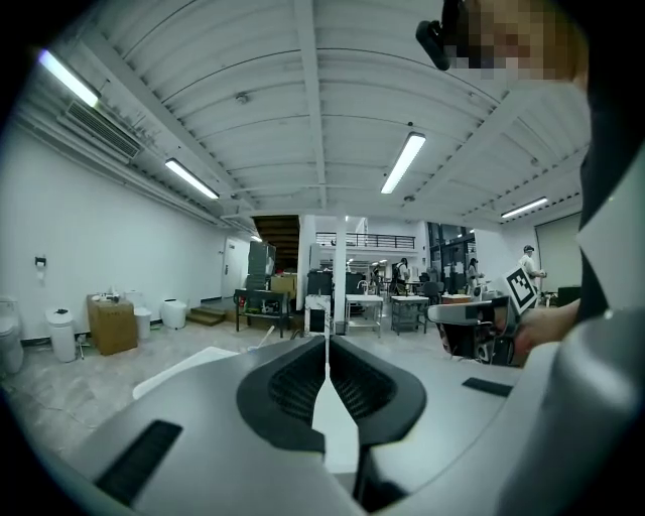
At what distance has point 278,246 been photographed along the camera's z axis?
4.697 m

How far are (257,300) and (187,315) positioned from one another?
179.7 cm

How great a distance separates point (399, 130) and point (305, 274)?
344.5 centimetres

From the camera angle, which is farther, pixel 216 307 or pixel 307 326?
pixel 216 307

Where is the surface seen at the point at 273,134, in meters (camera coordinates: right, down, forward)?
(-0.670, -1.615, 1.566)

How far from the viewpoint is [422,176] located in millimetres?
2183

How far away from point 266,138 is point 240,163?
29.35 inches

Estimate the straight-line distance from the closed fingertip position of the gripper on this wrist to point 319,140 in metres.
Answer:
2.011

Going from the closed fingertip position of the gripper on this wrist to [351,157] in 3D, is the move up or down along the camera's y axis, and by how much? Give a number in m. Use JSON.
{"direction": "up", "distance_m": 1.591}

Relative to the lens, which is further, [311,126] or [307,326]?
[307,326]

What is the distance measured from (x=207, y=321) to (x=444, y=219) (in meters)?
6.182

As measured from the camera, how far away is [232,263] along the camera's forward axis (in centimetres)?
496.2

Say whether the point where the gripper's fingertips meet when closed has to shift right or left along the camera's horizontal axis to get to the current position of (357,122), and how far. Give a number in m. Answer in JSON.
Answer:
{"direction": "right", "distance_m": 0.352}

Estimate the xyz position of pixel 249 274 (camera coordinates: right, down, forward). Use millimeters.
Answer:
(-1891, 348, 3526)

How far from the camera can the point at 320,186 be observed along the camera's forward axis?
8.373 ft

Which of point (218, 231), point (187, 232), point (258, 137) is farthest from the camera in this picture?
point (218, 231)

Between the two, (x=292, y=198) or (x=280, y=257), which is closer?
(x=292, y=198)

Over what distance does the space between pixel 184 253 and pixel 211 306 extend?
5.101 feet

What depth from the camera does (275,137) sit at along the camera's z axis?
1620 mm

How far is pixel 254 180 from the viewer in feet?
8.427

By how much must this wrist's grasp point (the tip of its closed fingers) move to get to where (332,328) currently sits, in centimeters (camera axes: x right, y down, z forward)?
(11.7, 135.8, 291.6)

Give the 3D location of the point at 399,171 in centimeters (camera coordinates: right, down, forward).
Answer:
(97.8, -118.5, 175.0)

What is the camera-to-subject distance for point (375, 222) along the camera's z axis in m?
5.735

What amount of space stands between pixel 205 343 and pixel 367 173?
12.999ft

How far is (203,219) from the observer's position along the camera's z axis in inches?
134.12

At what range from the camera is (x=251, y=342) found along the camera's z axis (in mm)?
2334

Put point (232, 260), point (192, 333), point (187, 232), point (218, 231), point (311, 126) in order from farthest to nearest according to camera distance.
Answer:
1. point (232, 260)
2. point (218, 231)
3. point (187, 232)
4. point (192, 333)
5. point (311, 126)
